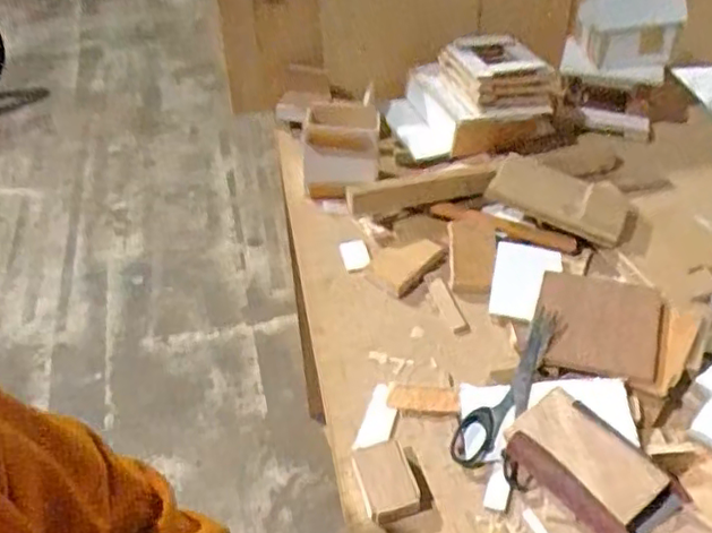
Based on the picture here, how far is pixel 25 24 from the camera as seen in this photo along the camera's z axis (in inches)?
95.05

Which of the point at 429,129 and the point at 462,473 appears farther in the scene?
the point at 429,129

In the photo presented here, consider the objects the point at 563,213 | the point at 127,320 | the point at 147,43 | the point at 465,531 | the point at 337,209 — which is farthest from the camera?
the point at 147,43

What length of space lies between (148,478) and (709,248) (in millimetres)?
557

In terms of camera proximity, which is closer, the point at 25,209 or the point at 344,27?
the point at 344,27

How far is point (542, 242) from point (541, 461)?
24.1 centimetres

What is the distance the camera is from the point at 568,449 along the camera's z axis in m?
0.508

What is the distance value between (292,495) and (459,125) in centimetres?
87.3

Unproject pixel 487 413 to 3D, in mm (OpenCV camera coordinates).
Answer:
(103, 116, 554)

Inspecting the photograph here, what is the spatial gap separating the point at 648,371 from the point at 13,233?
181.0 cm

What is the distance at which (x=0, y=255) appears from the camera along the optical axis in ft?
6.331

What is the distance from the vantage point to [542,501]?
52.5 cm

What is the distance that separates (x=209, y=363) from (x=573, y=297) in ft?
3.614

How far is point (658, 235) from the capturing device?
687mm

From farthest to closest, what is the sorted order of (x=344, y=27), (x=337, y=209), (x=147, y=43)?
(x=147, y=43) > (x=344, y=27) > (x=337, y=209)

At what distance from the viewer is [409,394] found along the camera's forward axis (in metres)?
0.590

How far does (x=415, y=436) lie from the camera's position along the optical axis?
567 mm

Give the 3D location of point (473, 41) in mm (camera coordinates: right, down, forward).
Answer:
(124, -237, 743)

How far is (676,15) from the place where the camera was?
0.733 metres

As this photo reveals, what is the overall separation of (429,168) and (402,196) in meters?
0.062

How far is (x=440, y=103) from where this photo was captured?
2.520ft

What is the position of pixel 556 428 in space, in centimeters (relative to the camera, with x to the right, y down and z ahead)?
(14.7, 11.8, 51.6)

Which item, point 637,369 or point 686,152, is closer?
point 637,369
